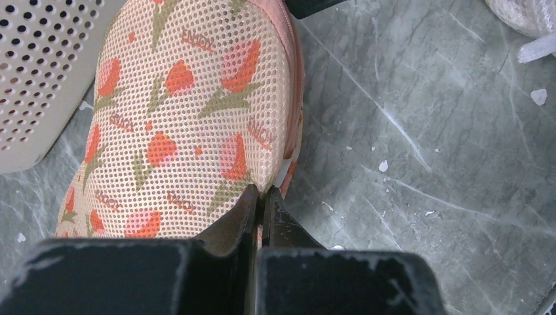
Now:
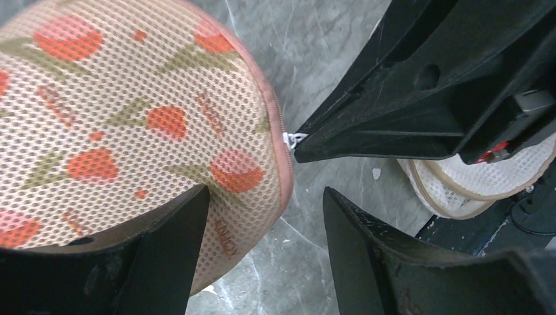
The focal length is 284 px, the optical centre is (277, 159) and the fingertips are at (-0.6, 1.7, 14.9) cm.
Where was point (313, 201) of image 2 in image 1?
[449, 160]
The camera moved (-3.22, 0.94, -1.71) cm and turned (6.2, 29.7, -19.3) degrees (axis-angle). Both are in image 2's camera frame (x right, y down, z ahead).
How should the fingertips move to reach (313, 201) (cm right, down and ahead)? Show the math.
In image 1: (449, 160)
Lens distortion: small
With the camera's turn undone = (449, 160) rotated by (-6.2, -29.7, 19.3) degrees = (275, 215)
Parallax in x = 275 - 313 = -38 px
Pixels from centre = 275 - 277 = -2 px
Depth = (focal length * move right - pixels from centre * move ahead) / parallax = (284 * (-3.22) - (-2) * (-1.71)) / (-38) = (-914.48 - 3.42) / (-38) = -917.9 / (-38) = 24.2 cm
Right of the camera = (x - centre x) * depth / focal length = (313 - 277) * 24.2 / 284 = 3.1 cm
Down from the camera = (y - centre y) * depth / focal length = (201 - 159) * 24.2 / 284 = 3.6 cm
From the fingertips = (right, down, depth) - fingertips = (3.1, 3.6, 24.2) - (-0.6, 1.7, 14.9) = (3.7, 1.9, 9.3) cm
Between the fingers? no
